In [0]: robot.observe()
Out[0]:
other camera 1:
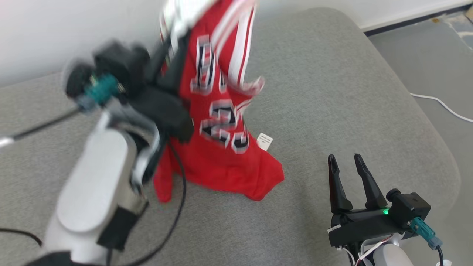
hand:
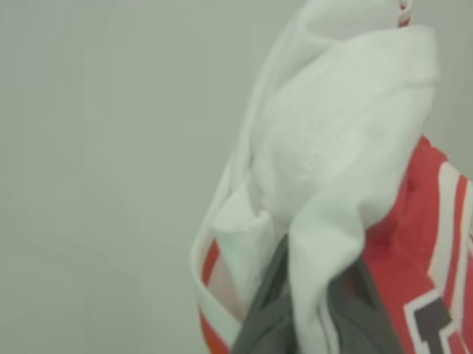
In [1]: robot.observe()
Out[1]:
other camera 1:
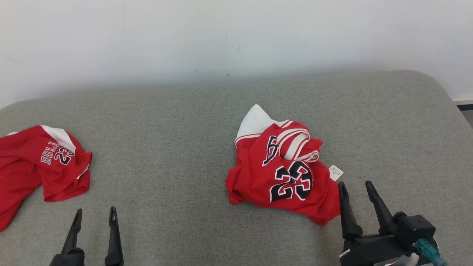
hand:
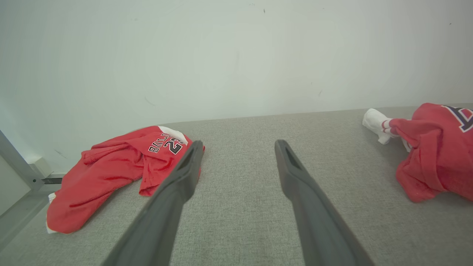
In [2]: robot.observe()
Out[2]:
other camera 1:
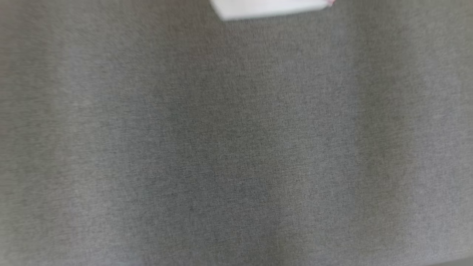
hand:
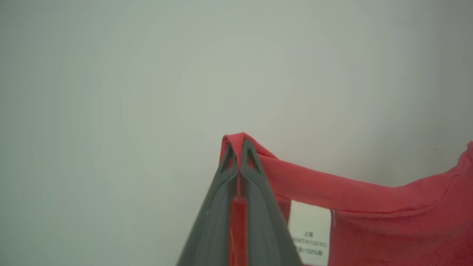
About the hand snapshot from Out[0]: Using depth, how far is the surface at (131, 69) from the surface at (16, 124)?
11.3 cm
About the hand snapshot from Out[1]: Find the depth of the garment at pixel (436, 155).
18.2 cm
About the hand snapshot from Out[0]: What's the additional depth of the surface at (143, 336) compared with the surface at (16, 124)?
8.8 cm
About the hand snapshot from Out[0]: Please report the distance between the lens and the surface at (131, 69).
44.4 cm
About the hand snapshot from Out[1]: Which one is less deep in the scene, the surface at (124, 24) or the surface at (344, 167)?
the surface at (344, 167)
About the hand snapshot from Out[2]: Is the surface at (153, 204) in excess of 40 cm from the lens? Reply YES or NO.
NO
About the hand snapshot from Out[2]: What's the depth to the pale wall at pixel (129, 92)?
23.5 cm
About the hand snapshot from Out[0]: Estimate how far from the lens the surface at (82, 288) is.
44.4 cm
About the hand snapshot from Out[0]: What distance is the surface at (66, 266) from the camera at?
43.3 cm
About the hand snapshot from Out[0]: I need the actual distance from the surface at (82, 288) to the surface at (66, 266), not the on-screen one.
2.9 cm
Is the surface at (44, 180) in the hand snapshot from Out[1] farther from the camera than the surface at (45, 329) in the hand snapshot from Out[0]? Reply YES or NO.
YES
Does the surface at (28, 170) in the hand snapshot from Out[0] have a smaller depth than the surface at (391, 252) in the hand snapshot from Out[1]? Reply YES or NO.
NO
